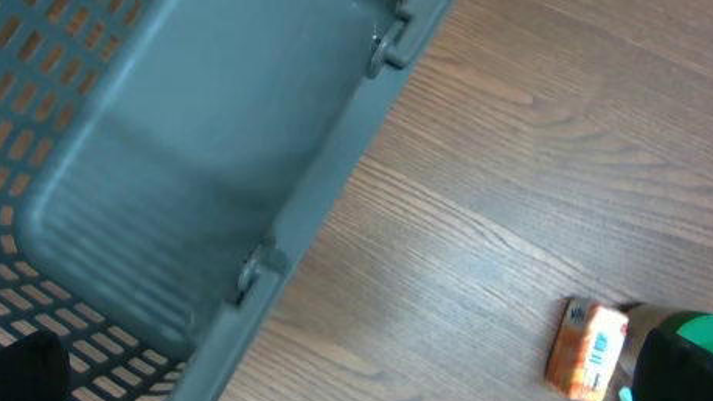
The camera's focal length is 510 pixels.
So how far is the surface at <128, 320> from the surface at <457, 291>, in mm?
286 mm
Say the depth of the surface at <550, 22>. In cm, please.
47.8 cm
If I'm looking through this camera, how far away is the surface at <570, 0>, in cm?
48.0 cm
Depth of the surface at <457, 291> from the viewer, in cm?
45.2 cm
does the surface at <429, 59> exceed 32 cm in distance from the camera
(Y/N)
Y
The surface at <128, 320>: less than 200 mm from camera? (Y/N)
N
